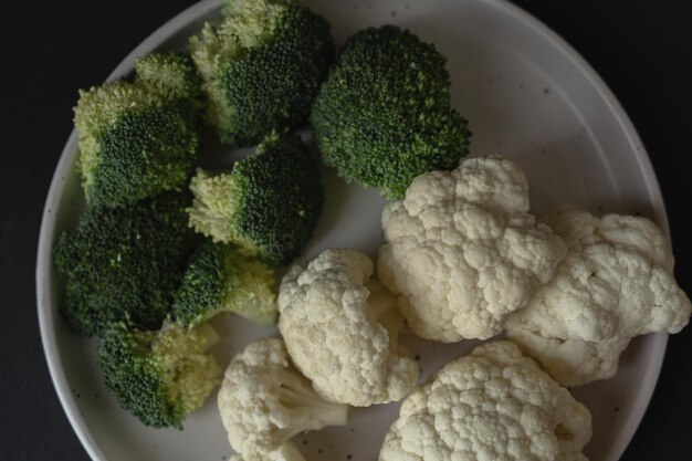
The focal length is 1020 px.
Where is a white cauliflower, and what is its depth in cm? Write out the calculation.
Pixel: (464, 249)
Edges: (418, 333), (513, 163)
Apparent size = sqrt((513 - 418)^2 + (333 - 163)^2) = 195 px
Real size ≈ 6.9 cm
Distance = focal length * real size / apparent size = 1020 * 6.9 / 195 = 36.1 cm
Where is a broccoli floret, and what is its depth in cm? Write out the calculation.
Pixel: (388, 112)
Edges: (375, 30), (401, 196)
Apparent size = sqrt((401 - 375)^2 + (196 - 30)^2) = 168 px
Real size ≈ 6.1 cm
Distance = focal length * real size / apparent size = 1020 * 6.1 / 168 = 37.0 cm
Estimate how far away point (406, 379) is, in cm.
36.9
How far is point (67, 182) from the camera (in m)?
0.387
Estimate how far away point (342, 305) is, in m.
0.359
